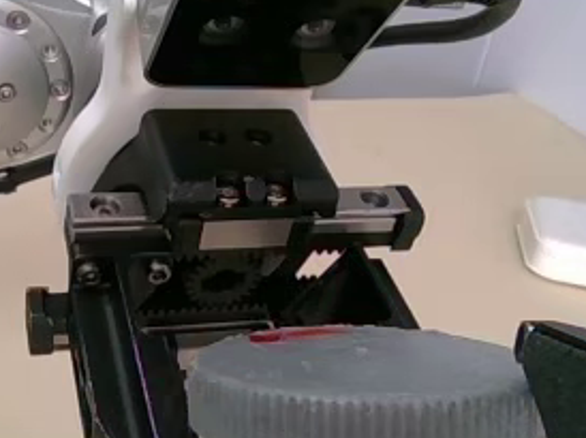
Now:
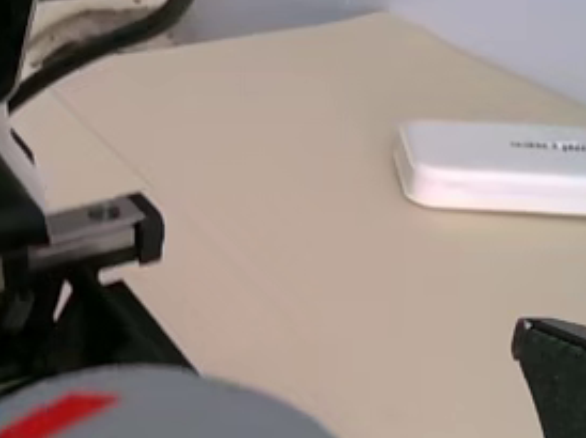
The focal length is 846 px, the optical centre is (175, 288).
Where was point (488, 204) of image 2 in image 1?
out of view
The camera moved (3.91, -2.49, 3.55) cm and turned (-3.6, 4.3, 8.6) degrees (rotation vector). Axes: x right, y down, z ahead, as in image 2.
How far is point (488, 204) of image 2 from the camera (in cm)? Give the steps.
Match in image 1: out of view, so can't triangulate
Estimated depth ≈ 55.5 cm
